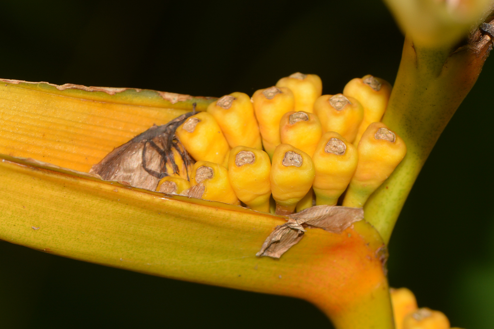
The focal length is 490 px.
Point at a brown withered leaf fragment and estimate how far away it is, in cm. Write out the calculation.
Pixel: (308, 220)
Opposite edges: (255, 253), (361, 208)
Apparent size = √((361 − 255)² + (253 − 208)²) = 115 px
Physical size ≈ 2.1 cm
Distance from the camera = focal length × physical size ÷ apparent size = 490 × 2.1 ÷ 115 = 8.9 cm
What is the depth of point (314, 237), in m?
0.090
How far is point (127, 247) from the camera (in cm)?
8.5
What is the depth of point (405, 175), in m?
0.096
